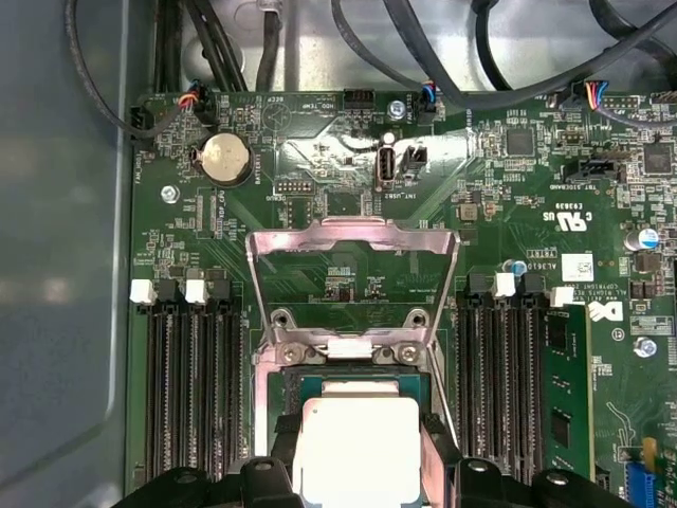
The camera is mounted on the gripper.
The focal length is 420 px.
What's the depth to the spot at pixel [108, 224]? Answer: 16.1 centimetres.
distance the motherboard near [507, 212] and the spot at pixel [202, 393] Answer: 14.4 centimetres.
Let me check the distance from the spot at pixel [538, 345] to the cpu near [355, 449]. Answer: 8.3 centimetres.
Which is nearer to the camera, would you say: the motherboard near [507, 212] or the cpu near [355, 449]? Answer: The cpu.
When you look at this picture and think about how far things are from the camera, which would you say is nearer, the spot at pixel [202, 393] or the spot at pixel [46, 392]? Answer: The spot at pixel [46, 392].
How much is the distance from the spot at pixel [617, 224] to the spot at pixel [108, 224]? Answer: 20.5 centimetres.
